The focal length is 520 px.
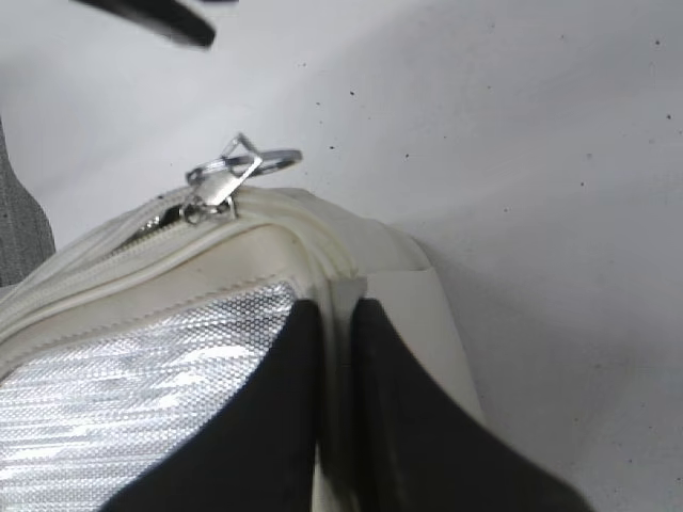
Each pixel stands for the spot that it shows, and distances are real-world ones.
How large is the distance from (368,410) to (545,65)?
18.8 centimetres

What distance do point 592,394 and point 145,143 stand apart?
0.833 ft

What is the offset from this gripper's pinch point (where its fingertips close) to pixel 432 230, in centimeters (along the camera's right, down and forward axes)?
(4.1, -2.8, 11.5)

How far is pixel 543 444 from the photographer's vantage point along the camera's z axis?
0.22 metres

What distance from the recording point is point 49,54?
32.0cm

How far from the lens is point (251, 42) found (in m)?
0.27

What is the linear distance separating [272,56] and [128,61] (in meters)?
0.09

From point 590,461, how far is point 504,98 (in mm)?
153

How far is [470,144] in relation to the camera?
0.756ft

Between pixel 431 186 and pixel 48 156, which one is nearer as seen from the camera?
pixel 431 186

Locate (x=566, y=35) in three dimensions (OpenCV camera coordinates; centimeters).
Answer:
(9.1, -8.2, 21.6)

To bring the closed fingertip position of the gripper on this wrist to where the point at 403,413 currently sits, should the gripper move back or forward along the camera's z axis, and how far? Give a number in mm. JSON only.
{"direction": "back", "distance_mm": 45}

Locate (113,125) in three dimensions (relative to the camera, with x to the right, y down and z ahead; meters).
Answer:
(-0.132, -0.064, 0.302)

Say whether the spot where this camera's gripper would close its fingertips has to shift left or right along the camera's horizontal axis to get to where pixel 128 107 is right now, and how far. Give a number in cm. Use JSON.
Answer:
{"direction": "left", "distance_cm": 12.1}

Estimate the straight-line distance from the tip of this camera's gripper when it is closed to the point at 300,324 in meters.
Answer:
0.02

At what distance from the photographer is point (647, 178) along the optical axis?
205 millimetres

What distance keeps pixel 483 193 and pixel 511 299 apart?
4.7cm

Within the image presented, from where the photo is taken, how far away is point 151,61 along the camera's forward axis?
0.29 meters

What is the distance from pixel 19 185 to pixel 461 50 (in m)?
0.28

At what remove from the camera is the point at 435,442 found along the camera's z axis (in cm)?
6.9

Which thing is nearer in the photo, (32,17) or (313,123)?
(313,123)

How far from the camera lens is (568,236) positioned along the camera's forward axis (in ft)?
0.71

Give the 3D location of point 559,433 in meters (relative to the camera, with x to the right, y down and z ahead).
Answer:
(0.089, 0.081, 0.217)

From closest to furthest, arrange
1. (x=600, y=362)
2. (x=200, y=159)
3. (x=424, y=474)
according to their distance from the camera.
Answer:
(x=424, y=474)
(x=600, y=362)
(x=200, y=159)

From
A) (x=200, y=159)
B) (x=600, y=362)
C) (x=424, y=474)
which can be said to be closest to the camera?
(x=424, y=474)

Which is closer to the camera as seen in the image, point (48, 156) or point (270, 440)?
point (270, 440)

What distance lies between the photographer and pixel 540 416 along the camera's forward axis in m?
0.22
